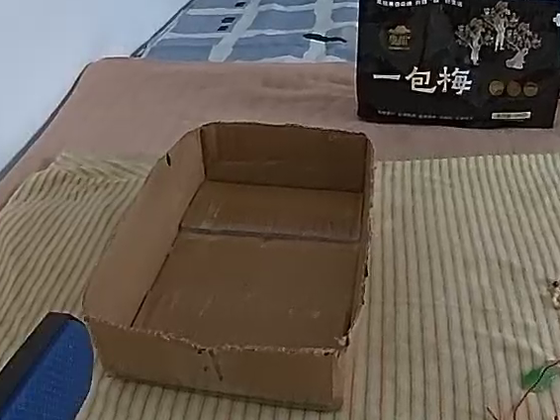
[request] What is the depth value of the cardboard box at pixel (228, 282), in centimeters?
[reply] About 45.4 cm.
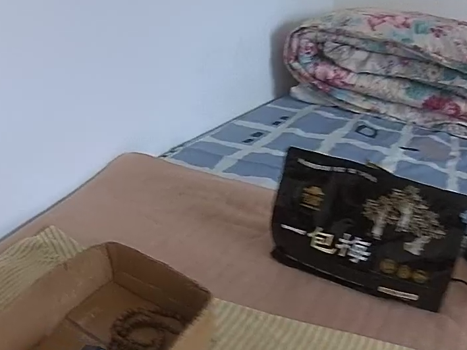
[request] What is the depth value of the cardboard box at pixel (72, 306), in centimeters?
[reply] About 41.7 cm.
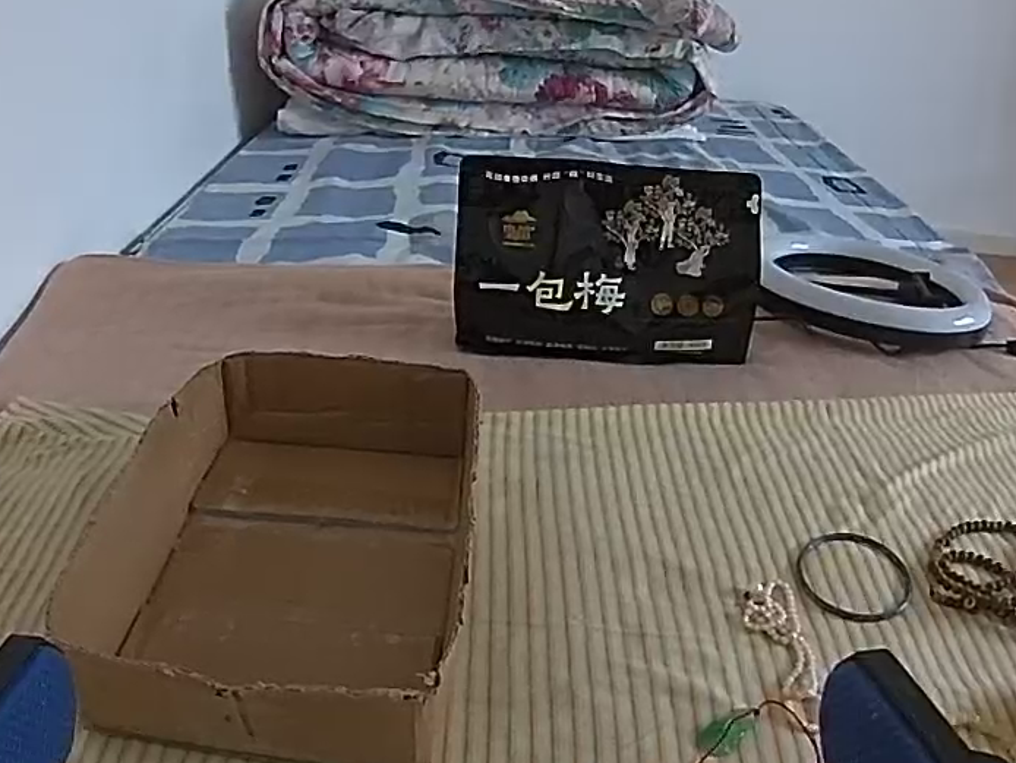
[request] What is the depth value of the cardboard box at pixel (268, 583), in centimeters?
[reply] About 45.7 cm.
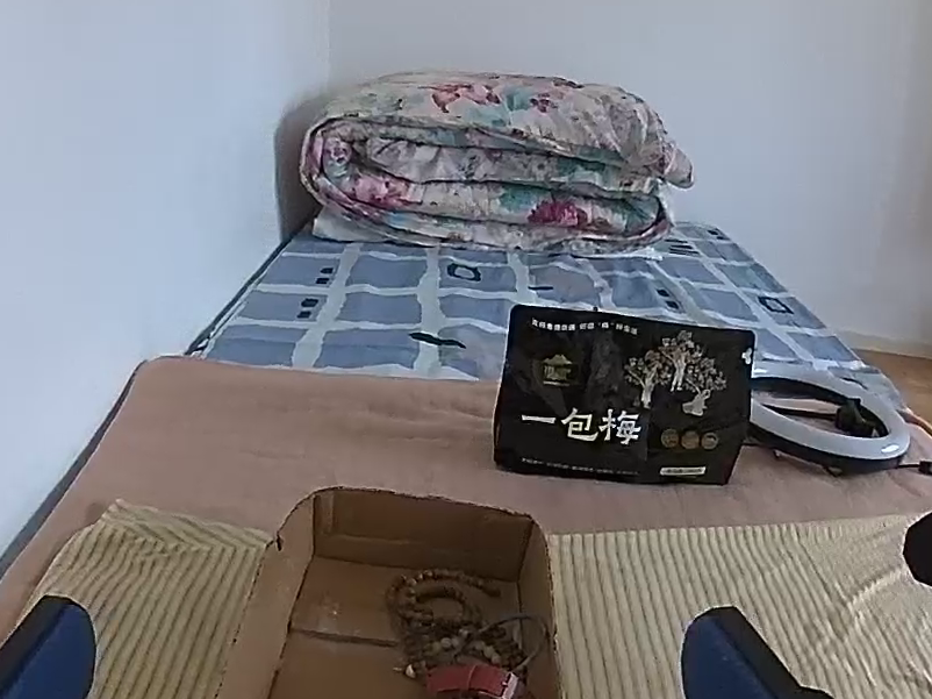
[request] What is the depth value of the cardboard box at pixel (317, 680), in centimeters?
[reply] About 42.1 cm.
